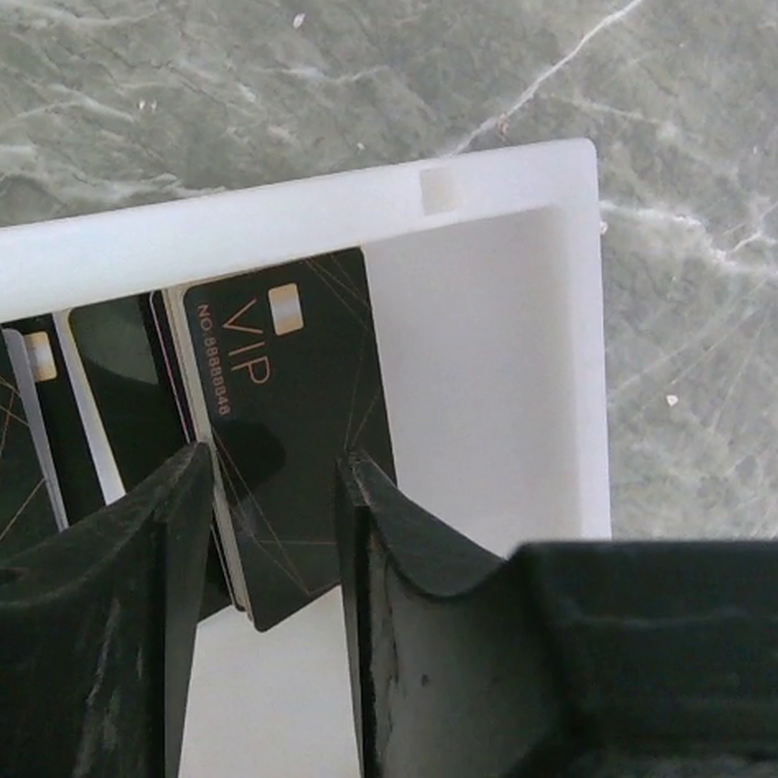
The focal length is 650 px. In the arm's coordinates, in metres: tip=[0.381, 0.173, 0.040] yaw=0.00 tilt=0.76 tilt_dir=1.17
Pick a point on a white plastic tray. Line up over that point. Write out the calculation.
White plastic tray: at (266, 721)
Where the gripper would land: (280, 446)
Gap right in the image: about 0.006 m (as if seen from straight overhead; perspective puts the point's pixel left of the landing spot)
Gap up in the image: about -0.100 m
Image right, in the arm's axes = (cos(yaw), sin(yaw)) = (cos(0.00), sin(0.00)) = (1.000, 0.000)
Image up, in the arm's axes = (-sin(yaw), cos(yaw)) = (0.000, 1.000)
Move = gap right * image right + gap up * image up = 0.006 * (1.000, 0.000) + (-0.100) * (0.000, 1.000) = (0.006, -0.100) m
Target = tip + move = (0.381, 0.173) + (0.006, -0.100) = (0.387, 0.073) m
Distance to move = sqrt(0.006^2 + (-0.100)^2) = 0.100 m
Lined up already (within 0.02 m)? 0.100 >= 0.02, so no
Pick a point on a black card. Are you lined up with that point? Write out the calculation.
Black card: at (284, 348)
Where the gripper would land: (280, 446)
Gap right in the image: about 0.001 m
Gap up in the image: about 0.023 m
Image right, in the arm's axes = (cos(yaw), sin(yaw)) = (cos(0.00), sin(0.00)) = (1.000, 0.000)
Image up, in the arm's axes = (-sin(yaw), cos(yaw)) = (0.000, 1.000)
Move = gap right * image right + gap up * image up = 0.001 * (1.000, 0.000) + 0.023 * (0.000, 1.000) = (0.001, 0.023) m
Target = tip + move = (0.381, 0.173) + (0.001, 0.023) = (0.382, 0.196) m
Distance to move = sqrt(0.001^2 + 0.023^2) = 0.023 m
Lined up (within 0.02 m)? 0.023 >= 0.02, so no
